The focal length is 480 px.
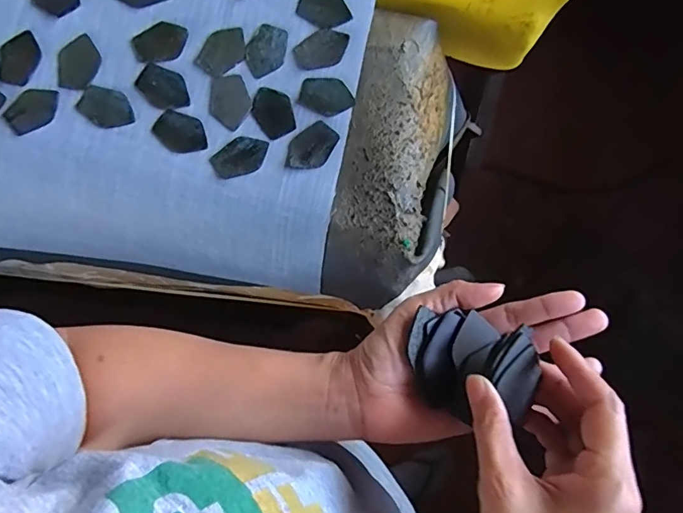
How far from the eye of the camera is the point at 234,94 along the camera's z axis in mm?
477

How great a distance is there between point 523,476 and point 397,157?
0.306 metres

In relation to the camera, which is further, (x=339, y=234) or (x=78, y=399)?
(x=339, y=234)

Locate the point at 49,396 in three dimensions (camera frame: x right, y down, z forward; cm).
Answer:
(-15.1, 7.2, 25.9)

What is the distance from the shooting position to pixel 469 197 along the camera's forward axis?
1.207 metres

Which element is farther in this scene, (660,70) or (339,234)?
(660,70)

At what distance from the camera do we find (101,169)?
1.556 feet

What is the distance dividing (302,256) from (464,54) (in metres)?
0.324

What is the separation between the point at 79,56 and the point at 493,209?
950 mm

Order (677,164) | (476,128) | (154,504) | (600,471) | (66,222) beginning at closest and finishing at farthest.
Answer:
1. (154,504)
2. (600,471)
3. (66,222)
4. (476,128)
5. (677,164)

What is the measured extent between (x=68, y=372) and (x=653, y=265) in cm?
124.4

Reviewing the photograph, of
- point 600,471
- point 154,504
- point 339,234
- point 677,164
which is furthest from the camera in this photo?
point 677,164

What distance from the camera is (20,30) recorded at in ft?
1.573

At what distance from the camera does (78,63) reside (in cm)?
47.8

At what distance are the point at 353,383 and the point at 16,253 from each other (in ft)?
1.495

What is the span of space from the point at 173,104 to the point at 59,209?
0.159 m

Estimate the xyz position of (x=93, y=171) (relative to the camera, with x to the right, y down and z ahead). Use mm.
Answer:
(-239, -83, 475)

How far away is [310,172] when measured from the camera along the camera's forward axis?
464mm

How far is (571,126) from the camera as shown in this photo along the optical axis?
1235 mm

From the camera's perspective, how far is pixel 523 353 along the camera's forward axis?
0.270 meters

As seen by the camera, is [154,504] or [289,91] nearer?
[154,504]

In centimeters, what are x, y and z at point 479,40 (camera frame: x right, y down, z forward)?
(16.1, -25.3, 54.7)

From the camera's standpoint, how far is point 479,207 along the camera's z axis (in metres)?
1.195
